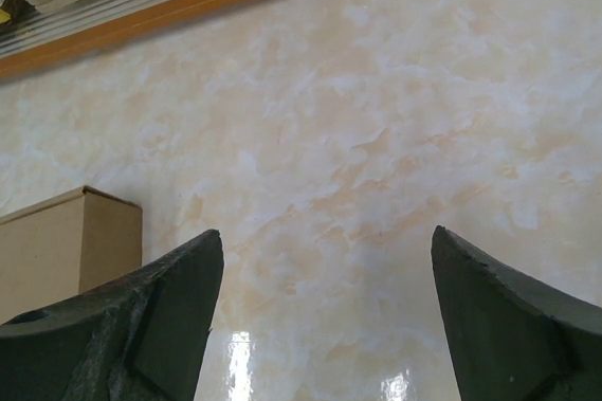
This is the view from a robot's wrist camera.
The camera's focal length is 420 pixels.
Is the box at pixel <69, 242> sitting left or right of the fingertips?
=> That's left.
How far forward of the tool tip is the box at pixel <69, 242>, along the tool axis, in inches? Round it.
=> 2 in ahead.
